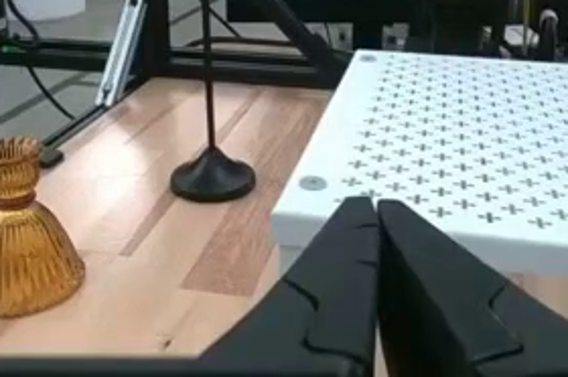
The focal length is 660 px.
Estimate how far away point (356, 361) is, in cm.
5.7
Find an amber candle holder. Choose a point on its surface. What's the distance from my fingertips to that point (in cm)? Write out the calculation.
Where the fingertips would meet: pixel (377, 226), depth ≈ 10.9 cm
Amber candle holder: pixel (25, 262), depth ≈ 37.5 cm
Ahead = object depth − fingertip depth = 37.5 − 10.9 = 26.6 cm
Right of the fingertips ≈ -17.4 cm
Down from the fingertips ≈ 6.6 cm
Total distance = √(ahead² + right² + down²) = √(26.6² + (-17.4)² + 6.6²) = 32.5 cm
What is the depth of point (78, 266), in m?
0.401
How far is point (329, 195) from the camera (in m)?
0.227
